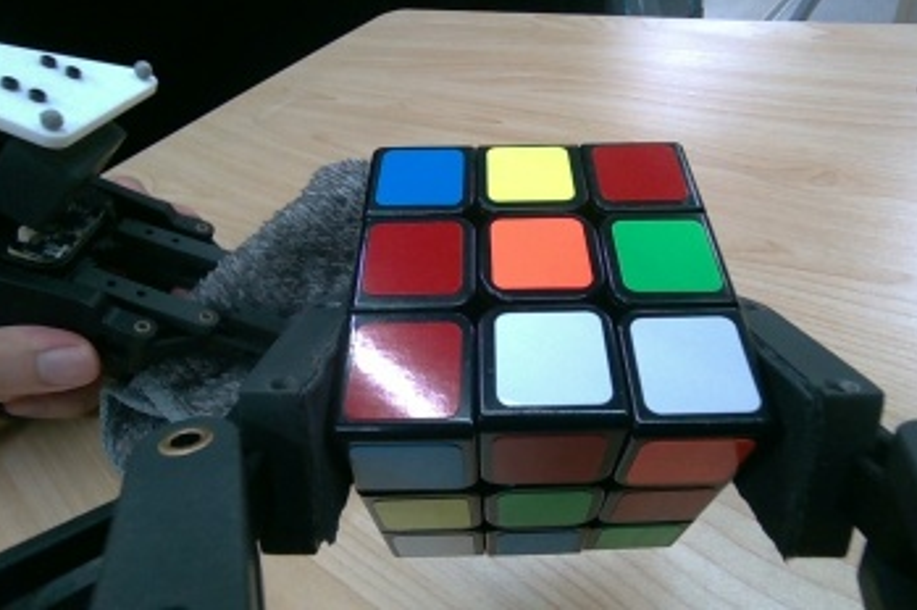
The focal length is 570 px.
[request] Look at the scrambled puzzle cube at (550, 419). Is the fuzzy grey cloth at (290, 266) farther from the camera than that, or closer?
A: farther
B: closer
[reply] A
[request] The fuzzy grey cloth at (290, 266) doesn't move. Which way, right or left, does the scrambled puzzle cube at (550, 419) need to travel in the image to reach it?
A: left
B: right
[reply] A
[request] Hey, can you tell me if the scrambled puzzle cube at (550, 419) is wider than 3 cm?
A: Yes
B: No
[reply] A
